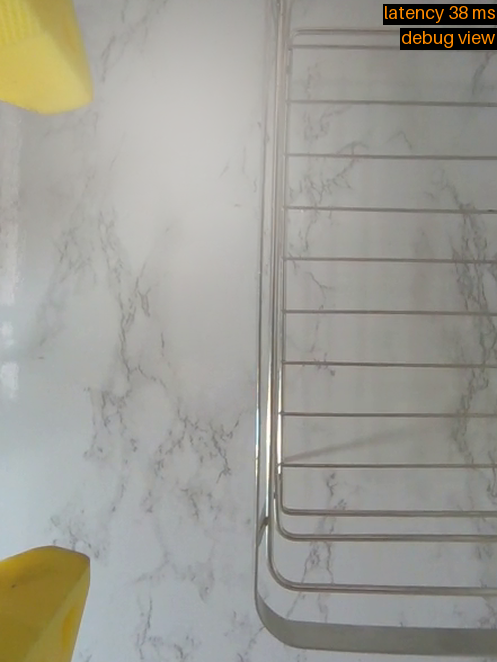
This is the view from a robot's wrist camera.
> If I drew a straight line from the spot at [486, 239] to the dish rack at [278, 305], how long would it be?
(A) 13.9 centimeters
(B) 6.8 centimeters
(A)
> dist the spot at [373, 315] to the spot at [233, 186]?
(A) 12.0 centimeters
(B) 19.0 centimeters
(A)
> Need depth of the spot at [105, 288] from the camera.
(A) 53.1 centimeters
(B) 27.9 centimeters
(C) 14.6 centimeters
(B)
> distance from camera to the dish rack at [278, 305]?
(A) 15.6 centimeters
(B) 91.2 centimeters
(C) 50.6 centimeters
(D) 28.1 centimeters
(D)
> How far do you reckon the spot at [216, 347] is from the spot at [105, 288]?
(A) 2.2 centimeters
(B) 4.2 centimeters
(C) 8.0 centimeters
(C)
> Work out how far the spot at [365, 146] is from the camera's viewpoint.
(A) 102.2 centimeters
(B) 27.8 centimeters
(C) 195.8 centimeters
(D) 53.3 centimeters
(B)
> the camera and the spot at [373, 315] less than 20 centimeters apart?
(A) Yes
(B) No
(B)
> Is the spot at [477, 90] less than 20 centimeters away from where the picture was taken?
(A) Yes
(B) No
(B)
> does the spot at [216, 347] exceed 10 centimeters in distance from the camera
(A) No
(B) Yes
(B)
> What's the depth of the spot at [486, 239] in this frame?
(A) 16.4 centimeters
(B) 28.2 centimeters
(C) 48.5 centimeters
(B)
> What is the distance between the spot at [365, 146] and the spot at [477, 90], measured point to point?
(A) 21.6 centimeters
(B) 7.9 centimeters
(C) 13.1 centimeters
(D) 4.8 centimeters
(B)
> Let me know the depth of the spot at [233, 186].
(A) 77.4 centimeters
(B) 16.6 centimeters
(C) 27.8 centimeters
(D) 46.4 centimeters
(C)
